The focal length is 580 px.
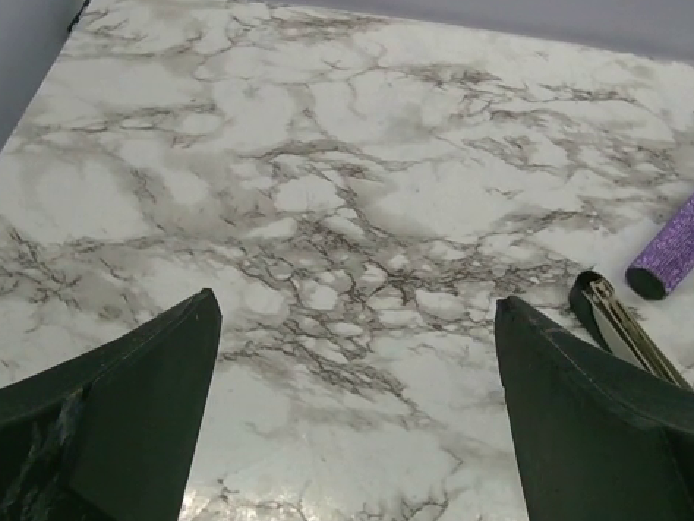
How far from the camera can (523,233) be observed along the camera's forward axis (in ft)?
1.578

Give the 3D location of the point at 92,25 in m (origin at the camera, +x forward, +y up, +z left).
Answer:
(0.587, 0.240, 0.259)

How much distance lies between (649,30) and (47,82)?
61.6 cm

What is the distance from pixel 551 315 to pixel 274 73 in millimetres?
346

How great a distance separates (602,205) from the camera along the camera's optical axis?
50.0cm

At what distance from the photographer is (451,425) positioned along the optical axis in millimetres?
400

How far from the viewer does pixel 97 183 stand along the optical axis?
0.489 m

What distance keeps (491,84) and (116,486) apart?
0.554 metres

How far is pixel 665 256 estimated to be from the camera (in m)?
0.440

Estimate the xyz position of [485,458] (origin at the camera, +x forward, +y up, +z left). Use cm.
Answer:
(38.9, -13.5, -9.4)

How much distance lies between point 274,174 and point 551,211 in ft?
0.803

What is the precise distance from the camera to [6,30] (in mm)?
541

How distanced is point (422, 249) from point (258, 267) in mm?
133

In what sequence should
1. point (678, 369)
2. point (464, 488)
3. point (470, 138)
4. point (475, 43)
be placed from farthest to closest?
point (475, 43) → point (470, 138) → point (678, 369) → point (464, 488)

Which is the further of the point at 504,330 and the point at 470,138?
the point at 470,138

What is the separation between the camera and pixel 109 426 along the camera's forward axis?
9.3 cm

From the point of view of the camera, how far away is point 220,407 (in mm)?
400

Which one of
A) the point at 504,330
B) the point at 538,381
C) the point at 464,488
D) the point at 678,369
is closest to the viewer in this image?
the point at 538,381

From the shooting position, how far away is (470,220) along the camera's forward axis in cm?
48.6

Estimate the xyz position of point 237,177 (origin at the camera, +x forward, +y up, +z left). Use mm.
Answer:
(498, 72, 93)

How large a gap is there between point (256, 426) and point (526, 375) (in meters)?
0.306

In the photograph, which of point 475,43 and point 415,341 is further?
point 475,43
